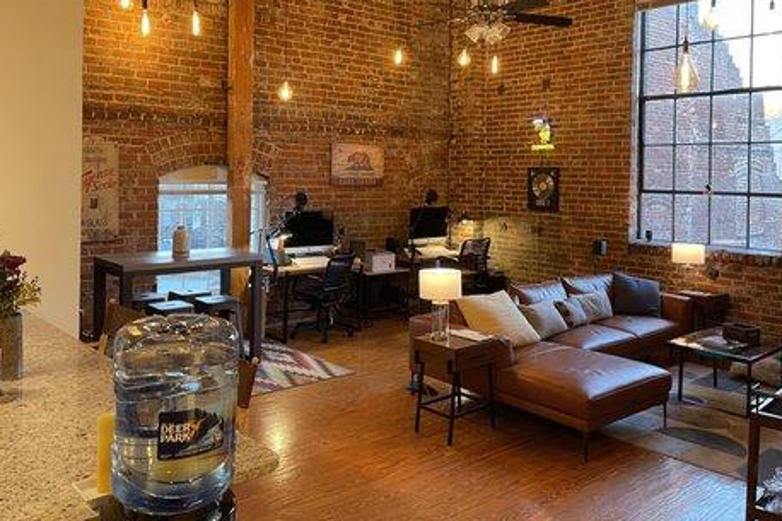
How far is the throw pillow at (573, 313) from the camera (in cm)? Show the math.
Edges: (565, 299), (582, 325)
Physical size: about 27.8 cm
Size in pixels = sqrt((582 - 565)^2 + (325 - 299)^2) = 31 px
Focal length: about 670 px
Distance from the camera = focal length * physical size / size in pixels = 670 * 27.8 / 31 = 600.8 cm
